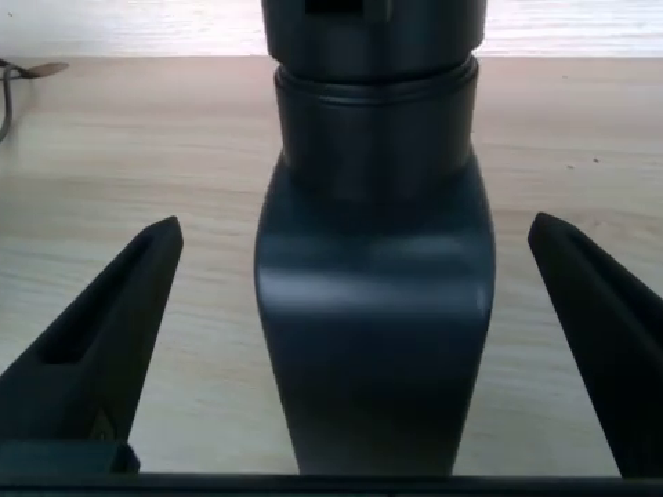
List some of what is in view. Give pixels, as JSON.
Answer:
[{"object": "dark bottle", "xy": [377, 318]}]

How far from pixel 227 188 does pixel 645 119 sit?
0.226 meters

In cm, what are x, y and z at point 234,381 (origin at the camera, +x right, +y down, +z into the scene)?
(-3.3, 4.5, 15.0)

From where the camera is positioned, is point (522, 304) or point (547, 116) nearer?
point (522, 304)

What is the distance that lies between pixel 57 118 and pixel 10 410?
328 millimetres

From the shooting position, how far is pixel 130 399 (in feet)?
0.282

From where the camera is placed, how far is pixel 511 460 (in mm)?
124

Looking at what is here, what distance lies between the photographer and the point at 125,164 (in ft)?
0.867

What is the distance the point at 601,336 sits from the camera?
90 millimetres

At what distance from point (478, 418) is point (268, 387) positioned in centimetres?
6.6

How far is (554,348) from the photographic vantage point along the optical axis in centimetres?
14.7

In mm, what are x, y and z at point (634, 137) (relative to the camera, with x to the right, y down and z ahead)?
(155, -57, 229)

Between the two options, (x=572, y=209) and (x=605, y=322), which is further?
(x=572, y=209)

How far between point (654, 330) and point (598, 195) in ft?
0.448

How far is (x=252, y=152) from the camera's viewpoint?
0.258 meters

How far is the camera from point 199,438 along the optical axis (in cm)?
13.6

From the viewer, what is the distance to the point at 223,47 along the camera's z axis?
382 millimetres
